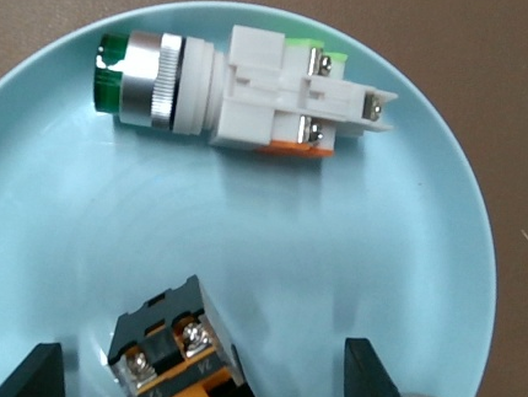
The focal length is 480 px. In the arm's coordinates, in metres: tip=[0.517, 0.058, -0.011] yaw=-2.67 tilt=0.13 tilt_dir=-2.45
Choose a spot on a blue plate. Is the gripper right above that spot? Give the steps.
Blue plate: at (57, 215)
Spot straight below the gripper: (207, 351)
Error right in the picture ≈ -0.047 m
Error up in the picture ≈ 0.050 m
Picture right, in the arm's axes = (cos(yaw), sin(yaw)) = (cos(-2.67), sin(-2.67)) = (-0.891, -0.454)
Picture up, in the arm's axes = (-sin(yaw), cos(yaw)) = (0.454, -0.891)
Move = error right * picture right + error up * picture up = -0.047 * (-0.891, -0.454) + 0.050 * (0.454, -0.891) = (0.065, -0.023) m
Goal = tip + move = (0.517, 0.058) + (0.065, -0.023) = (0.582, 0.035) m
Length of the move = sqrt(0.065^2 + (-0.023)^2) = 0.069 m
Lined up (within 0.02 m)? 0.069 >= 0.02, so no
